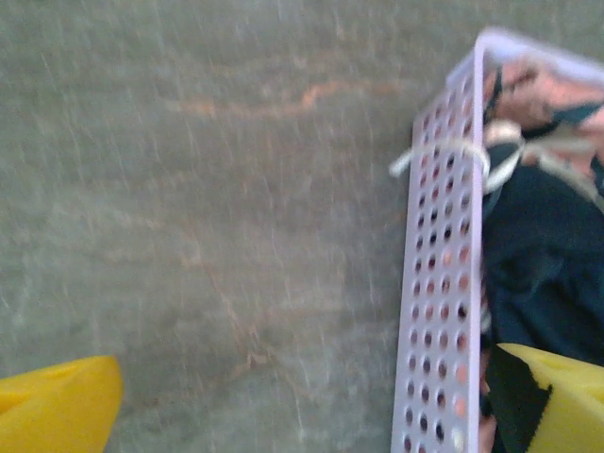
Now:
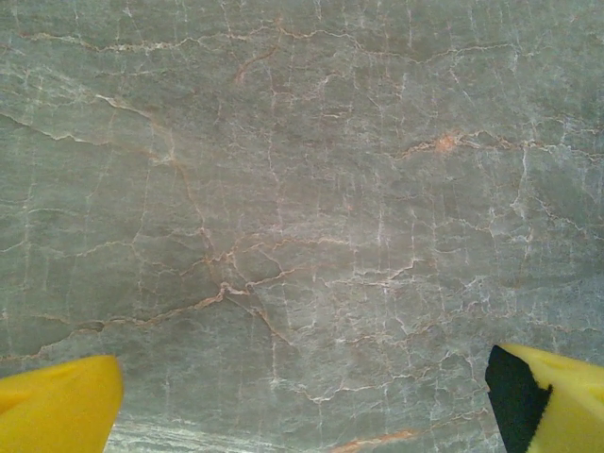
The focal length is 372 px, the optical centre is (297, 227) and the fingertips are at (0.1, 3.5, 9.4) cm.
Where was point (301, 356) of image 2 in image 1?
[321, 408]
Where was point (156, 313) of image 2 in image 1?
[199, 386]
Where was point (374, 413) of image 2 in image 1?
out of view
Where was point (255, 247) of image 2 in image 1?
[271, 320]
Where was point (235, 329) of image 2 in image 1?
[263, 392]
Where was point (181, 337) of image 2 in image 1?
[221, 403]
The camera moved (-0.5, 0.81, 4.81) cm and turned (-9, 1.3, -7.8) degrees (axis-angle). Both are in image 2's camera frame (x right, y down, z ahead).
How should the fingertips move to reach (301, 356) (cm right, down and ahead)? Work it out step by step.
Match in image 1: (321, 408)
Lens distortion: small, but there's too little parallax to triangulate reliably
Depth ≈ 18.8 cm
Right of the camera = (x - centre x) · depth / focal length = (301 - 297) · 18.8 / 372 = 0.2 cm
Down from the camera = (y - centre y) · depth / focal length = (356 - 227) · 18.8 / 372 = 6.5 cm
Offset = (right, down, depth) - fingertips = (0.2, 6.5, 18.8) - (0.1, 3.5, 9.4) = (0.1, 3.0, 9.4) cm
Between the fingers? no
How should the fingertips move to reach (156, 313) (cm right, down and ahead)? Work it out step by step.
Match in image 1: (199, 386)
Lens distortion: small
Without the rotation = (199, 386) rotated by (9, -1.3, 7.8) degrees = (179, 307)
Parallax in x = 179 - 156 = 23 px
Pixels from centre = 179 - 297 = -118 px
Depth = (focal length · move right - pixels from centre · move ahead) / parallax = (372 · (-0.5) - (-118) · 4.81) / 23 = (-186 - (-567.58)) / 23 = 381.58 / 23 = 16.6 cm
Right of the camera = (x - centre x) · depth / focal length = (156 - 297) · 16.6 / 372 = -6.3 cm
Down from the camera = (y - centre y) · depth / focal length = (313 - 227) · 16.6 / 372 = 3.8 cm
Offset = (right, down, depth) - fingertips = (-6.3, 3.8, 16.6) - (0.1, 3.5, 9.4) = (-6.4, 0.3, 7.2) cm
Between the fingers? no
